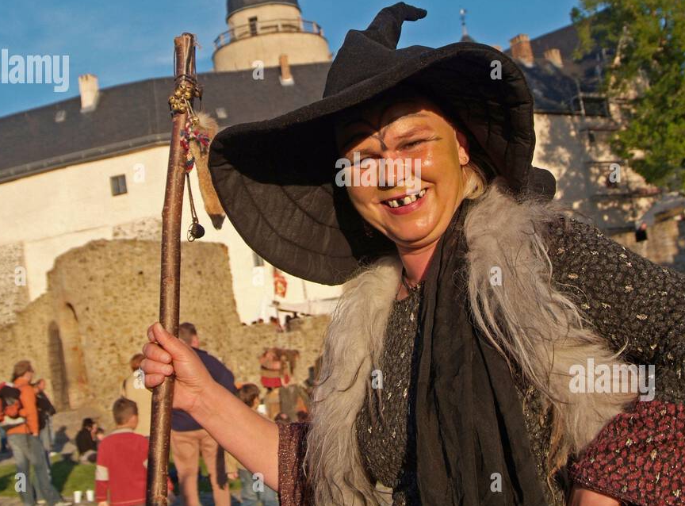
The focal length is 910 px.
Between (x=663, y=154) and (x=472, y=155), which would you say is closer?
(x=472, y=155)

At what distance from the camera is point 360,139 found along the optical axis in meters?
2.40

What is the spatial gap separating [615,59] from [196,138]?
3728 cm

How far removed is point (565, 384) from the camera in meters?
1.87

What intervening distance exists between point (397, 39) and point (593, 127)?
144 ft

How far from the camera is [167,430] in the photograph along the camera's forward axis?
8.26ft

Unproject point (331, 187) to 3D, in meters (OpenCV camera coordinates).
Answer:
(-0.03, -0.21, 2.91)

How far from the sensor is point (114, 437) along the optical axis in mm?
7080

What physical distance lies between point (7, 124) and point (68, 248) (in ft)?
32.1

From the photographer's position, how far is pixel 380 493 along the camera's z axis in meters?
2.33

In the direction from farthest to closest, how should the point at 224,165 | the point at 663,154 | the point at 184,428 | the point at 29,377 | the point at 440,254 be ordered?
1. the point at 663,154
2. the point at 29,377
3. the point at 184,428
4. the point at 224,165
5. the point at 440,254

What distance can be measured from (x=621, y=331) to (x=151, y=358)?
4.35 feet

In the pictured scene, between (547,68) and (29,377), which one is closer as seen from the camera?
(29,377)

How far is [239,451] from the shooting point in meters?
2.70

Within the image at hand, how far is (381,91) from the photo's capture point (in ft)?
7.07

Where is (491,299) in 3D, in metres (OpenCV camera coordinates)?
(0.33, 0.10, 1.99)

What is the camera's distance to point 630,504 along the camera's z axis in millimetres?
1761

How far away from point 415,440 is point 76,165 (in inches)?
1708

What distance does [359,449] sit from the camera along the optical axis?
2396 mm

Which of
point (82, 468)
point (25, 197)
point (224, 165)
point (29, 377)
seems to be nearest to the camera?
point (224, 165)

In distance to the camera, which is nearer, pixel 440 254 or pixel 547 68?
pixel 440 254

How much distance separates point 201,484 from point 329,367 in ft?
37.4

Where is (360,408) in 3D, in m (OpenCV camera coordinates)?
(0.05, 0.41, 2.44)
